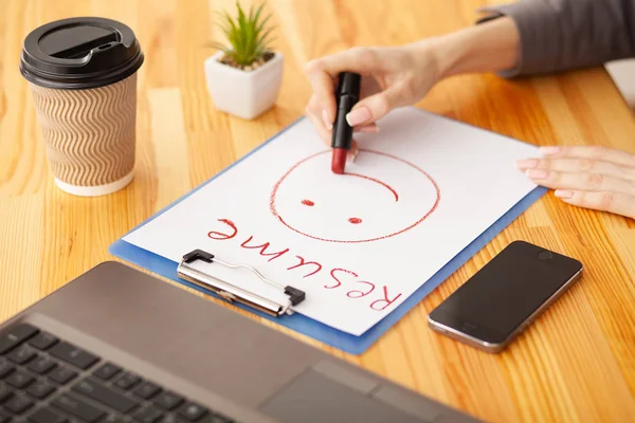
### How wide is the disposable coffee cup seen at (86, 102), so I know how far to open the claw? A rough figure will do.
8 centimeters.

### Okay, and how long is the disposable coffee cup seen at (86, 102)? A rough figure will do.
14 centimeters.

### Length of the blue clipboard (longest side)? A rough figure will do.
32 centimeters.

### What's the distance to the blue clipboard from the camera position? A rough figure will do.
96 centimeters.

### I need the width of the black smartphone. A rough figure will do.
5 centimeters.

